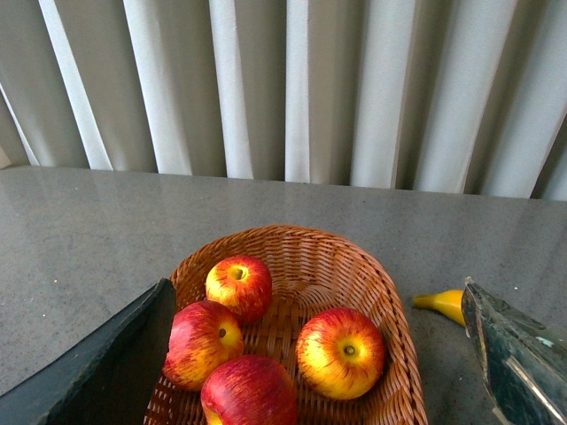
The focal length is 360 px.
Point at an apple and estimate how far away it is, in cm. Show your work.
Location: (251, 390)
Edge pixels: (202, 389), (294, 389)
Apparent span = 294 - 202 = 92 px
Actual span ≈ 6.5 cm
Depth = focal length · actual span / apparent span = 360 · 6.5 / 92 = 25.4 cm
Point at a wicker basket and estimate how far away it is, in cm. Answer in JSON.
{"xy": [322, 272], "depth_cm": 43.0}
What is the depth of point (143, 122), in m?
0.72
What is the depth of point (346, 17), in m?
0.54
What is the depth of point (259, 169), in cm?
71.2
